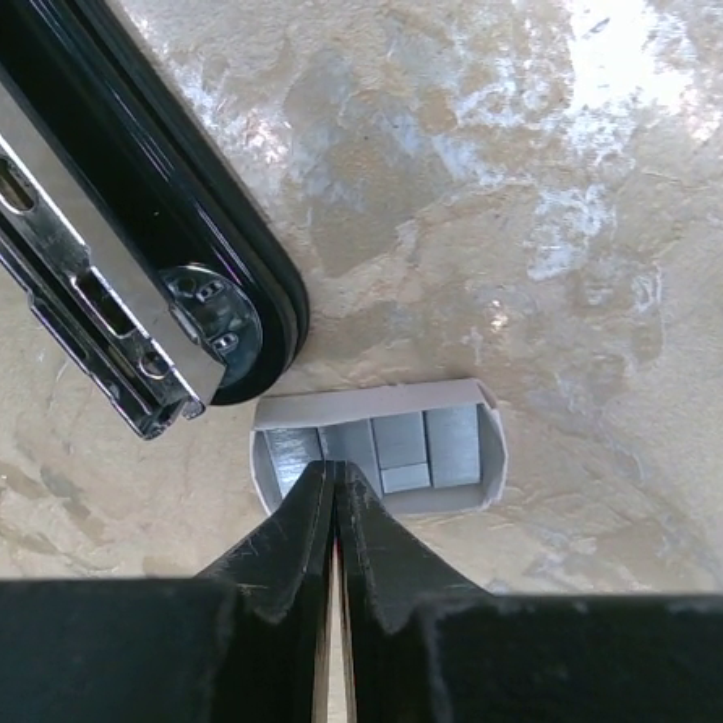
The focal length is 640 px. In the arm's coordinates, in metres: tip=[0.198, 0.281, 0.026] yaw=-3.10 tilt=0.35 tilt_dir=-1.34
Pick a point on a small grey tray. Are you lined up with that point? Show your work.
Small grey tray: pixel (427, 441)
Where the gripper would land: (336, 455)
Error right in the image ≈ 0.022 m
Error up in the image ≈ 0.003 m
Image right, in the arm's axes = (cos(yaw), sin(yaw)) = (cos(-3.10), sin(-3.10)) = (-0.999, -0.042)
Image up, in the arm's axes = (-sin(yaw), cos(yaw)) = (0.042, -0.999)
Move = error right × image right + error up × image up = 0.022 × (-0.999, -0.042) + 0.003 × (0.042, -0.999) = (-0.022, -0.004) m
New position = tip + move = (0.198, 0.281) + (-0.022, -0.004) = (0.176, 0.277) m
Distance to move = √((-0.022)² + (-0.004)²) = 0.022 m
Lined up (within 0.02 m)? 0.022 ≥ 0.02, so no
